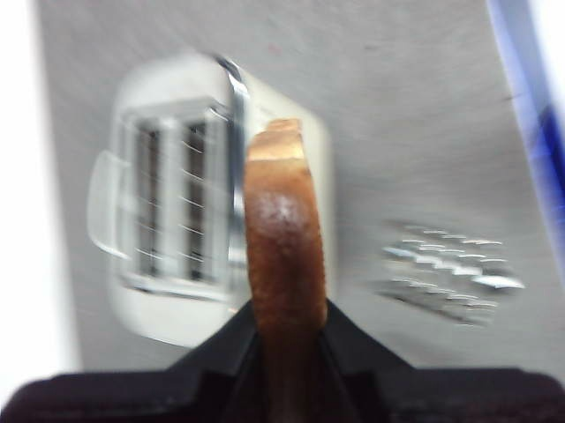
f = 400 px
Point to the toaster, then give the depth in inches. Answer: (177, 211), 14 inches
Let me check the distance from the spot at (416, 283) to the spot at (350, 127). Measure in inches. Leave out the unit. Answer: 8
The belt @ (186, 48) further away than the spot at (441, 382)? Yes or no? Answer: No belt in this image
